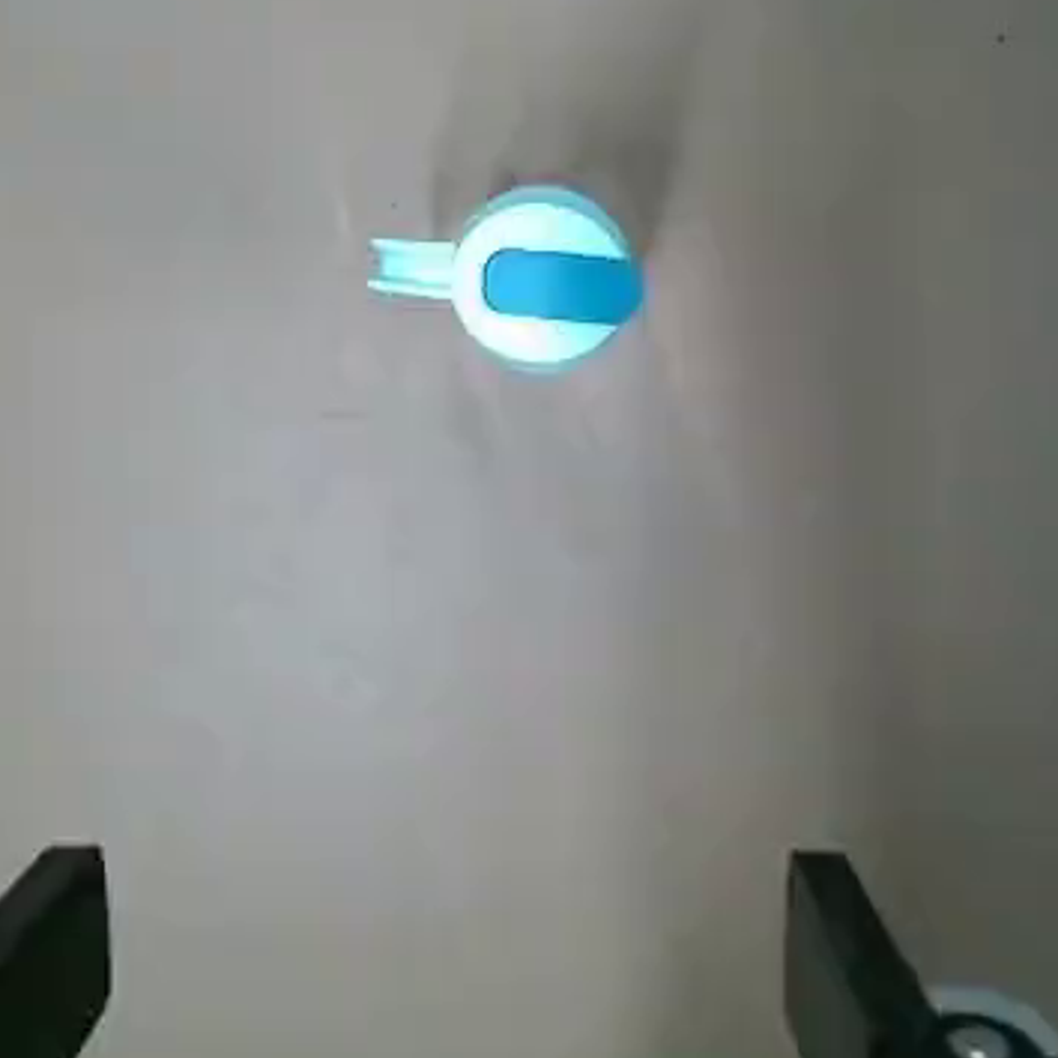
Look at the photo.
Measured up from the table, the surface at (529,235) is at 190 mm.
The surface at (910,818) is 0 mm above the table.
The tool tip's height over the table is 448 mm.
